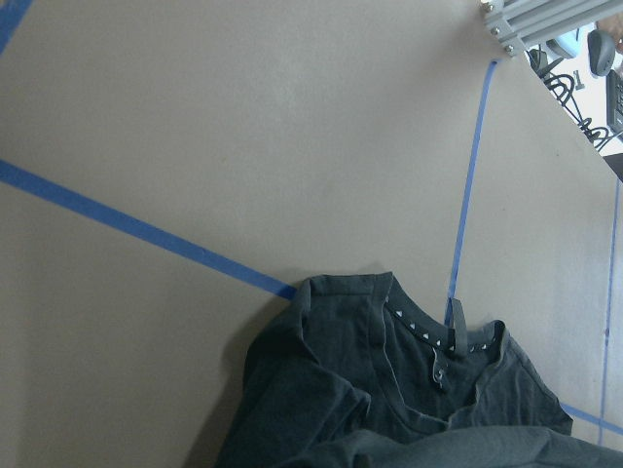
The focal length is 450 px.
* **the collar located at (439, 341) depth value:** 42.0 cm
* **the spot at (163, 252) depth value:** 27.0 cm
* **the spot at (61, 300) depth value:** 23.6 cm
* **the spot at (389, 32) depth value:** 41.9 cm
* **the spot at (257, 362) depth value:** 29.4 cm
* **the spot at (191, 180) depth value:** 28.6 cm
